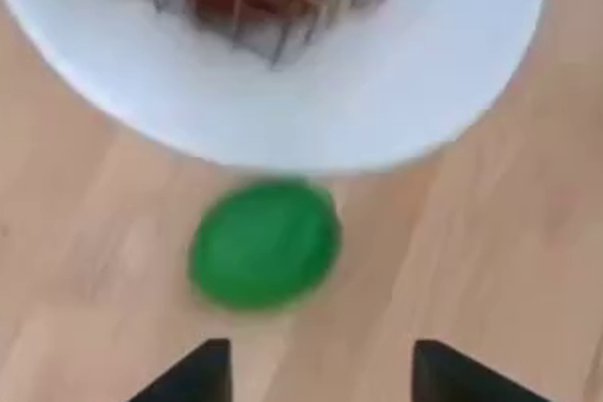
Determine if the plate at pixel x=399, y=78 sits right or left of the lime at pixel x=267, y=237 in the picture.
Right.
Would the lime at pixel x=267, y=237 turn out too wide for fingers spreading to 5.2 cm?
Yes.
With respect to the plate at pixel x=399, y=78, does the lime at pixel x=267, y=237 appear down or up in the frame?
Down.
